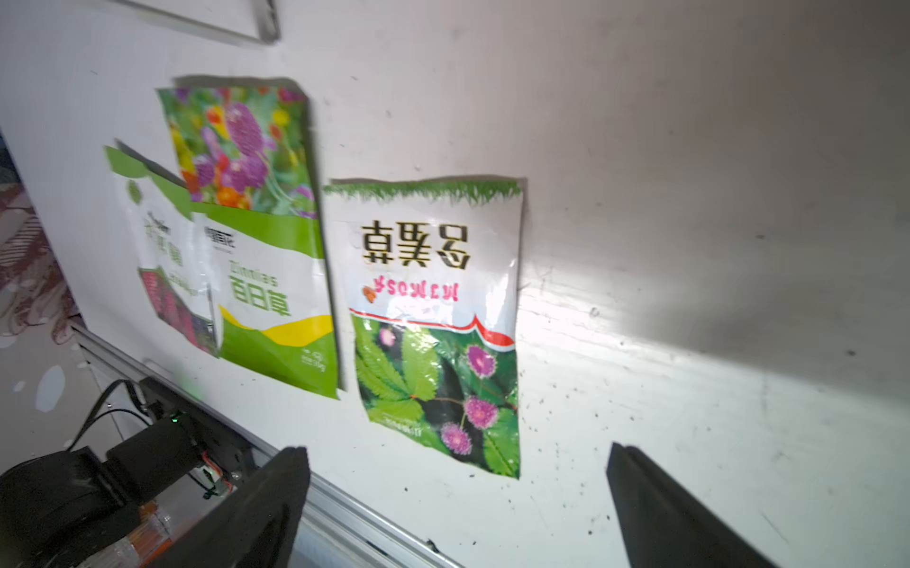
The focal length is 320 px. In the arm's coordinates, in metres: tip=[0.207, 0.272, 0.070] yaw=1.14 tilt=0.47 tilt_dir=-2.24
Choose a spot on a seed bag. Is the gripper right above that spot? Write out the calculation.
Seed bag: at (424, 239)
Spot straight below the gripper: (519, 352)
Gap right in the image ≈ -0.048 m
Gap up in the image ≈ 0.045 m
Image right, in the arm's axes = (cos(yaw), sin(yaw)) = (cos(1.14), sin(1.14)) = (0.418, 0.909)
Image up, in the arm's axes = (-sin(yaw), cos(yaw)) = (-0.909, 0.418)
Move = gap right * image right + gap up * image up = -0.048 * (0.418, 0.909) + 0.045 * (-0.909, 0.418) = (-0.061, -0.025) m
Goal = tip + move = (0.207, 0.272) + (-0.061, -0.025) = (0.146, 0.247) m
Length of the move = sqrt((-0.061)^2 + (-0.025)^2) = 0.066 m
Lined up (within 0.02 m)? 0.066 >= 0.02, so no
